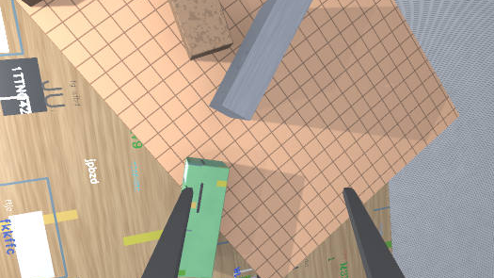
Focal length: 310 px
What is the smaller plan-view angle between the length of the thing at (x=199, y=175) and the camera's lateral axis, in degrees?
80
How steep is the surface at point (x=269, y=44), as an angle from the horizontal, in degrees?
0
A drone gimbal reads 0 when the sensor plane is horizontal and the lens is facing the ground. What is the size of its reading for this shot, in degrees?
15
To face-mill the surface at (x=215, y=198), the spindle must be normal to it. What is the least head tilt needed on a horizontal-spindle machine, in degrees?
90
